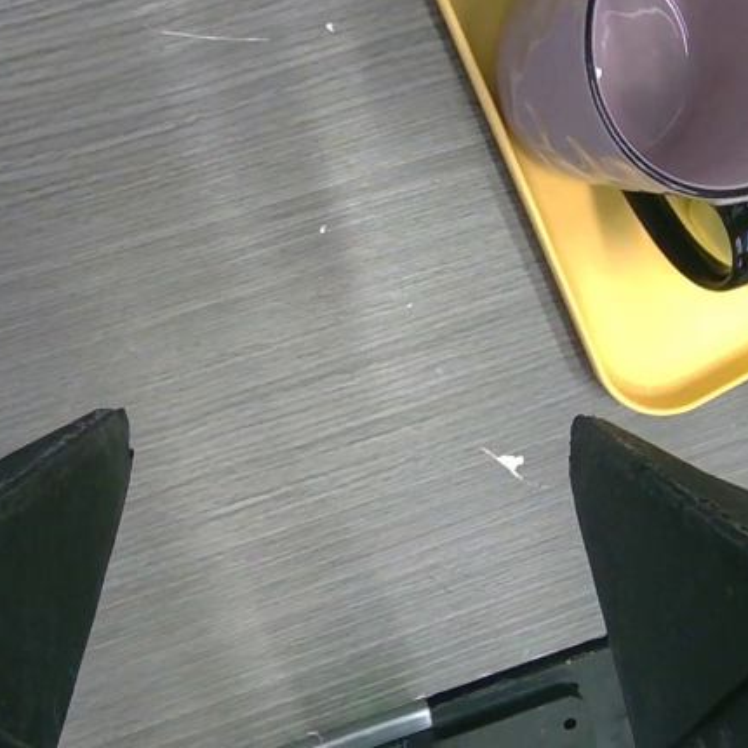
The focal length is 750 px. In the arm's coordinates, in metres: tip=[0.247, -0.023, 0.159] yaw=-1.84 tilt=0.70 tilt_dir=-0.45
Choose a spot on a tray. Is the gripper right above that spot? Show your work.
Tray: at (681, 340)
Spot straight below the gripper: (297, 313)
Gap right in the image ≈ 0.163 m
Gap up in the image ≈ -0.015 m
Image right, in the arm's axes = (cos(yaw), sin(yaw)) = (cos(-1.84), sin(-1.84)) = (-0.266, -0.964)
Image up, in the arm's axes = (-sin(yaw), cos(yaw)) = (0.964, -0.266)
Move = gap right * image right + gap up * image up = 0.163 * (-0.266, -0.964) + (-0.015) * (0.964, -0.266) = (-0.058, -0.153) m
Target = tip + move = (0.247, -0.023) + (-0.058, -0.153) = (0.189, -0.176) m
Length of the move = sqrt((-0.058)^2 + (-0.153)^2) = 0.164 m
Lined up (within 0.02 m)? 0.164 >= 0.02, so no
